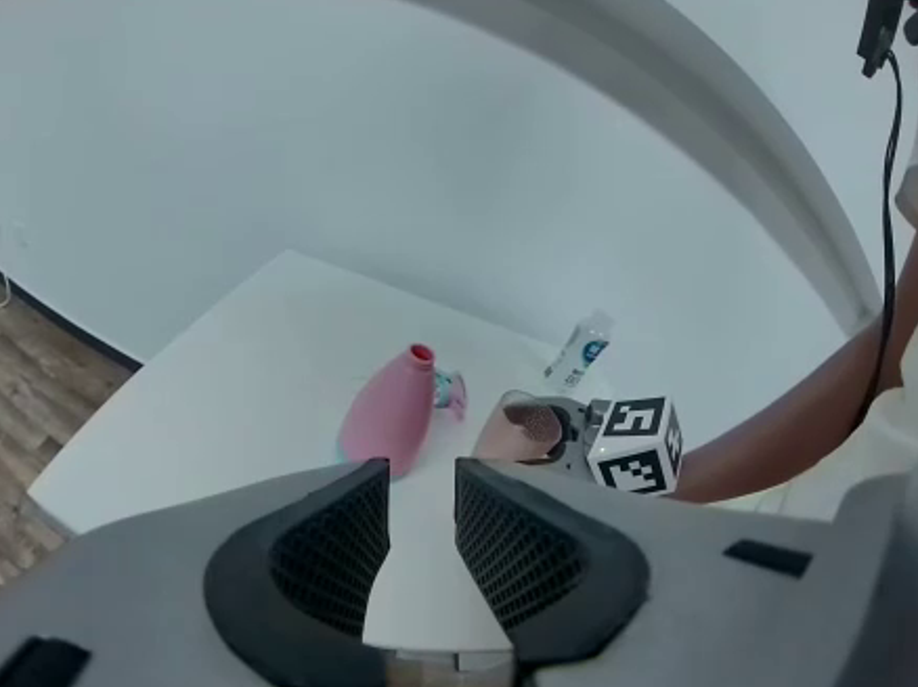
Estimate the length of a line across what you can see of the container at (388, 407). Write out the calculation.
Physical size ≈ 6.8 cm
Edges: (361, 391), (431, 421)
Size in the image = √((431 - 361)² + (421 - 391)²) = 76 px
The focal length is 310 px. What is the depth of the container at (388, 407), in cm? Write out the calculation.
Depth = focal length × physical size / size in the image = 310 × 6.8 / 76 = 27.7 cm
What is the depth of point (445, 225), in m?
0.675
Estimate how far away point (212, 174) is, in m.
0.650
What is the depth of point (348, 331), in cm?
49.9
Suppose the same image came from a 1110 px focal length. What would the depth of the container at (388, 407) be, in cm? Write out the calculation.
Depth = focal length × physical size / size in the image = 1110 × 6.8 / 76 = 99.3 cm
